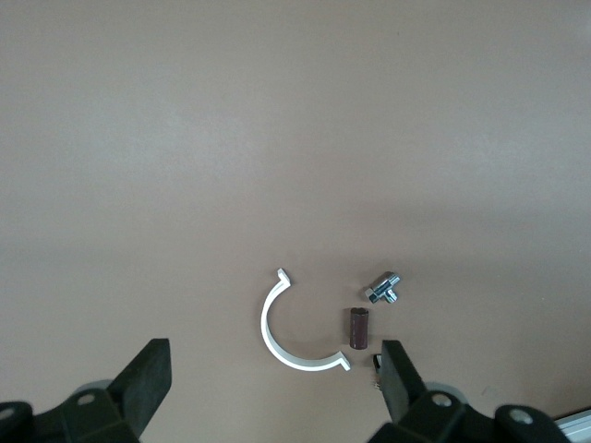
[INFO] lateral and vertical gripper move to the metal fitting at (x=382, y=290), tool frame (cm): right: 14.4, down: 7.7
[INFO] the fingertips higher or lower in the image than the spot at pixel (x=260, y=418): higher
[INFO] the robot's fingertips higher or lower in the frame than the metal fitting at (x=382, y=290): lower
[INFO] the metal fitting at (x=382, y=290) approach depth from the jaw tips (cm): 40.2
